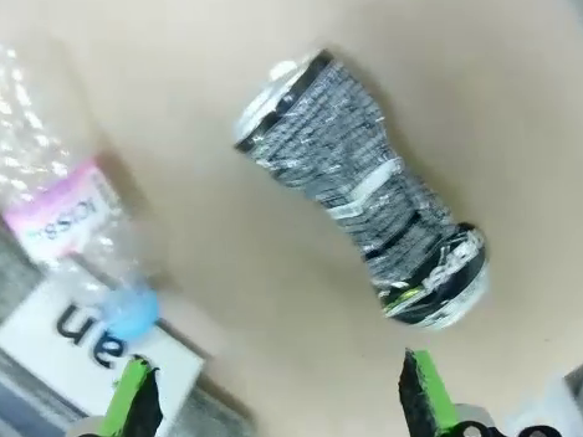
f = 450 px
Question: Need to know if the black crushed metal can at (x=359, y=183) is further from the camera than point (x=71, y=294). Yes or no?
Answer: no

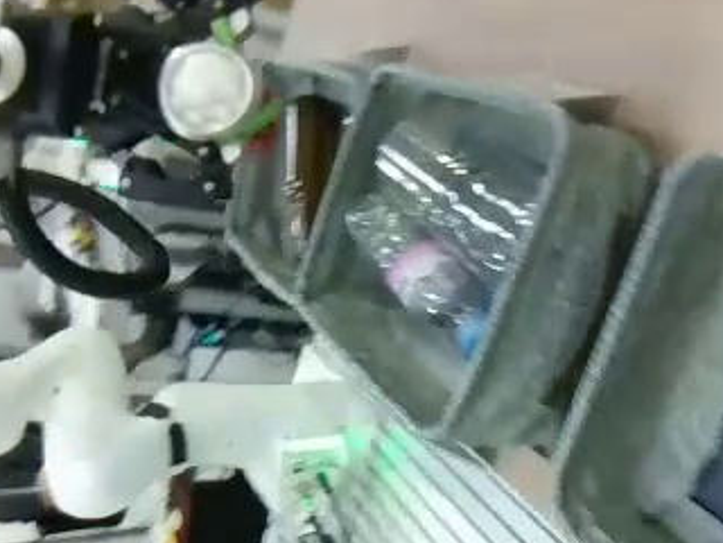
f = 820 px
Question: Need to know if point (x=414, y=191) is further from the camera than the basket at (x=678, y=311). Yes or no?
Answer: yes

